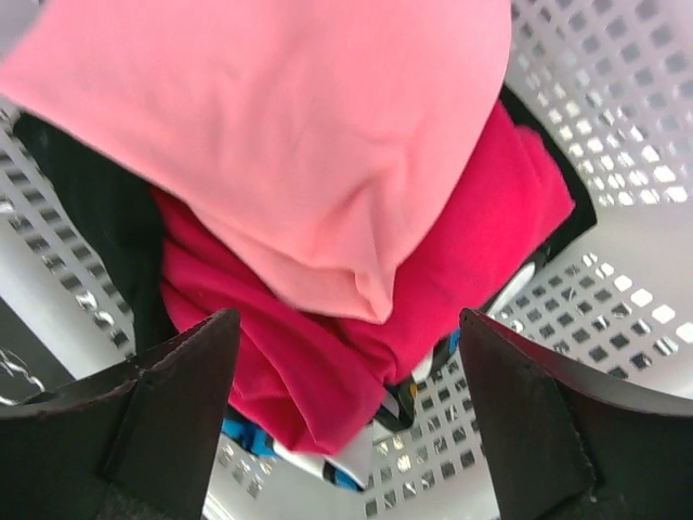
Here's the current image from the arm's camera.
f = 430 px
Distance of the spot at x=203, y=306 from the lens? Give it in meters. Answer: I'd say 0.174 m.
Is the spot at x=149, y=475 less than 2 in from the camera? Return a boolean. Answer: False
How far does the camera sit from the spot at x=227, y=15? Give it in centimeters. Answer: That's 15.8 cm.
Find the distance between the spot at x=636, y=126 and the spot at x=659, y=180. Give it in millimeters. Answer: The distance is about 25 mm.
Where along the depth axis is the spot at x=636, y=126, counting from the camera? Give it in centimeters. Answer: 16.6 cm, roughly.
